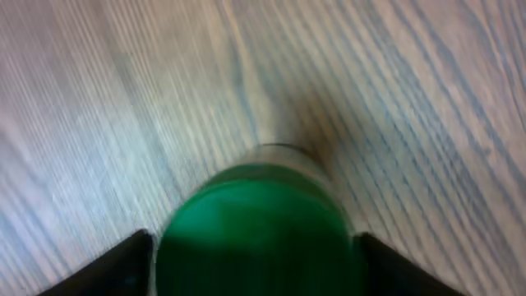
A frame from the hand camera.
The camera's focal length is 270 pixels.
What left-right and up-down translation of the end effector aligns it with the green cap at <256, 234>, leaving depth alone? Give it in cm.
left by 0.1 cm, up by 1.9 cm
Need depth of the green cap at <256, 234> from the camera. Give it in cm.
7.2 cm
